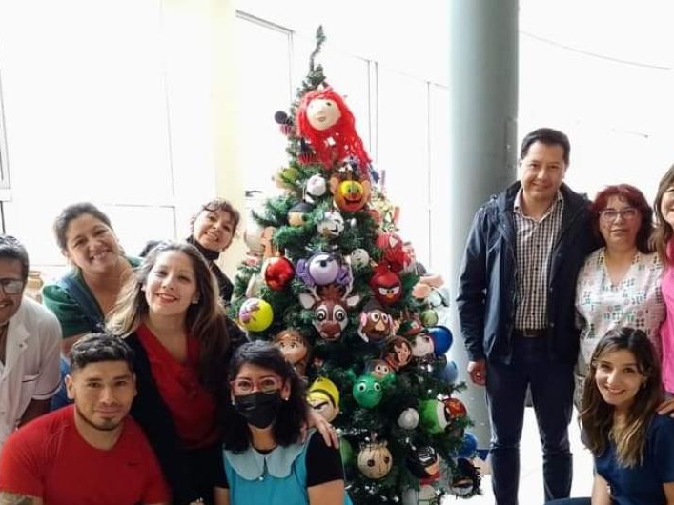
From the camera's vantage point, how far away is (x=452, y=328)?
3.41m

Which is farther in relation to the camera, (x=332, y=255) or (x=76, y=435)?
(x=332, y=255)

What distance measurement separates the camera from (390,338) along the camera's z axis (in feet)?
7.49

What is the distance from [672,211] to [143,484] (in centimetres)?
176

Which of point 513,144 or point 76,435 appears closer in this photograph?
point 76,435

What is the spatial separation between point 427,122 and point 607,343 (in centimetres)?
549

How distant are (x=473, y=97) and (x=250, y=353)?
80.4 inches

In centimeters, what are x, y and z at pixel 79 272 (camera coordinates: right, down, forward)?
(-86, 7, 204)

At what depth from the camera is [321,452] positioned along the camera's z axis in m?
1.75

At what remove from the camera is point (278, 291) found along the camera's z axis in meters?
2.28

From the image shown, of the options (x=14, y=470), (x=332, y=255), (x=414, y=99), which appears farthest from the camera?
(x=414, y=99)

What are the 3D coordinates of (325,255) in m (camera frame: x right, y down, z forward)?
(-0.04, 0.01, 2.16)

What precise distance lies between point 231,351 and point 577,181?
6590mm

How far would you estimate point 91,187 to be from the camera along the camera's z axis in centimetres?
354

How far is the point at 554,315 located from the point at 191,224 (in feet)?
5.04

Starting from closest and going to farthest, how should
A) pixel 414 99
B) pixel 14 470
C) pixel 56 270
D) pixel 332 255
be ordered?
1. pixel 14 470
2. pixel 332 255
3. pixel 56 270
4. pixel 414 99

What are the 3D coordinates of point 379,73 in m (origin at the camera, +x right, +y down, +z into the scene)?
(0.43, -1.78, 6.12)

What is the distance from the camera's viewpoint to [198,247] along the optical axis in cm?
251

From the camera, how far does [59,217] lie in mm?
2052

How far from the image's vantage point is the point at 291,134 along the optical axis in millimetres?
2389

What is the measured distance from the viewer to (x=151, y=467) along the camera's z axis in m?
1.69

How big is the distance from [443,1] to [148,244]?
2040 mm

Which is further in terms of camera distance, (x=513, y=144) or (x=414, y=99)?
(x=414, y=99)
